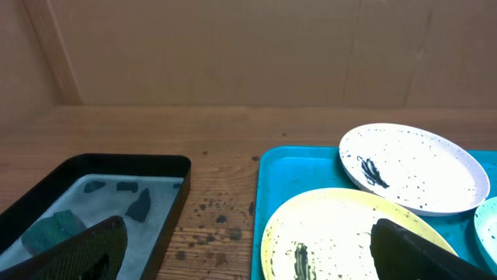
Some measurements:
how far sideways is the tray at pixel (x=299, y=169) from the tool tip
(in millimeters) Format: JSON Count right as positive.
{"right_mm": 76}

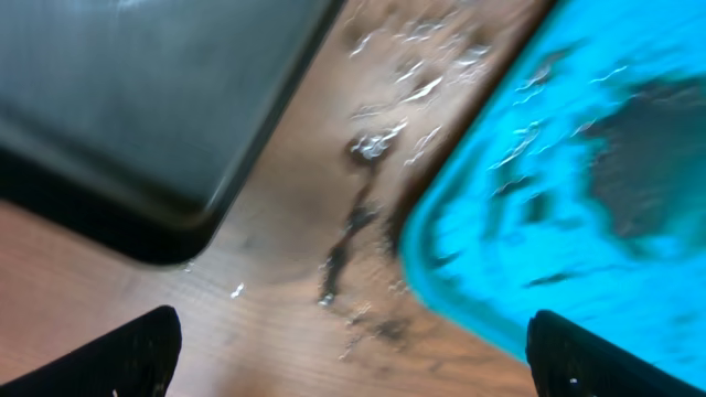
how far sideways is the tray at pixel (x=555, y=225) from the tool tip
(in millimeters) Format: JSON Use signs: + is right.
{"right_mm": 123}

